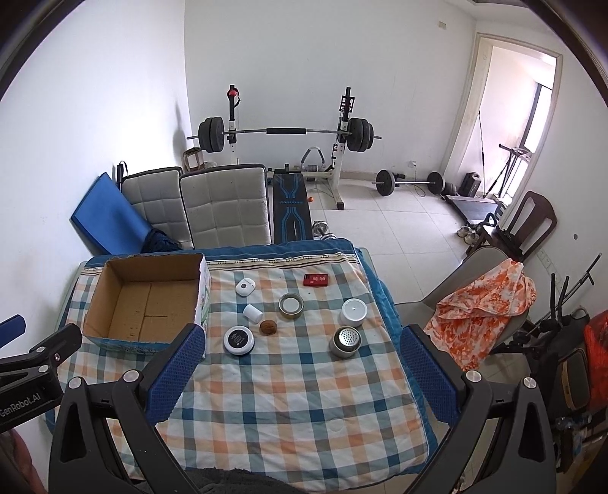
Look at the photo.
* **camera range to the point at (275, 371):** 0.51m.
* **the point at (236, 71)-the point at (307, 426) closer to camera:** The point at (307, 426).
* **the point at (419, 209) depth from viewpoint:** 2.63m.
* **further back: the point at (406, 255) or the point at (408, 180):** The point at (408, 180).
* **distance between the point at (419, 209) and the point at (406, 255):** 1.00m.
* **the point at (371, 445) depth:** 0.38m.
